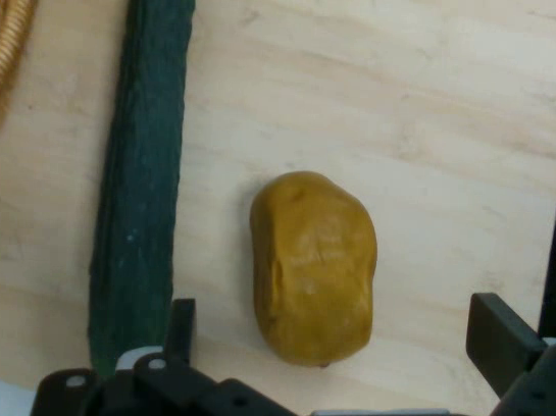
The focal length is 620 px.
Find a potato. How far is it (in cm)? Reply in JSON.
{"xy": [313, 267], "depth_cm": 28.0}
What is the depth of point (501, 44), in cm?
36.1
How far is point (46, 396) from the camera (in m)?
0.124
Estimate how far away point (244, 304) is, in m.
0.319
